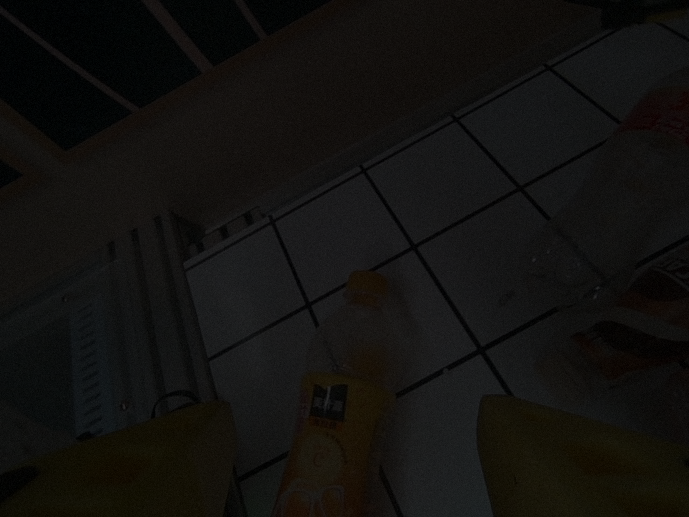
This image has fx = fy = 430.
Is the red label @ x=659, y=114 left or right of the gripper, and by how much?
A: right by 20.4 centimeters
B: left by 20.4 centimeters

A

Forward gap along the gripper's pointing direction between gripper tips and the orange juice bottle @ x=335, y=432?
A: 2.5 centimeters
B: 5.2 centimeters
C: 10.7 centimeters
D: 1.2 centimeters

C

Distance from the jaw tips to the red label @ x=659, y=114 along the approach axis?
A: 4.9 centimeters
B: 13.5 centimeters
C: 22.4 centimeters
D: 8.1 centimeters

C

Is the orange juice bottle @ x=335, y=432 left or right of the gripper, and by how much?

Left by 0.8 centimeters

